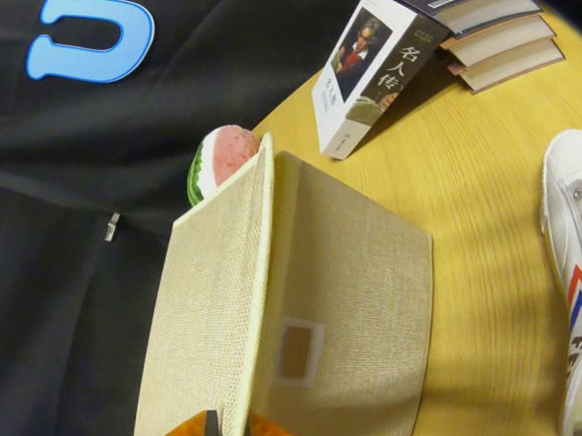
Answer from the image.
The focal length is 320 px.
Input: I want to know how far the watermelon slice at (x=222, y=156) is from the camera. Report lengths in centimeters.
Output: Estimated at 55 centimeters.
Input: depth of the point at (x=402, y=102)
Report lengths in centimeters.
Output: 40 centimeters from the camera.
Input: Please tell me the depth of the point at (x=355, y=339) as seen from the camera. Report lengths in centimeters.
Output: About 19 centimeters from the camera.
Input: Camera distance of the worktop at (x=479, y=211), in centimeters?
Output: Maybe 27 centimeters.
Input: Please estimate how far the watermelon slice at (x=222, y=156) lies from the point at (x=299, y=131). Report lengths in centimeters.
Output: Straight line: 16 centimeters.
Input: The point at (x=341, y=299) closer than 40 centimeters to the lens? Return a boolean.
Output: true
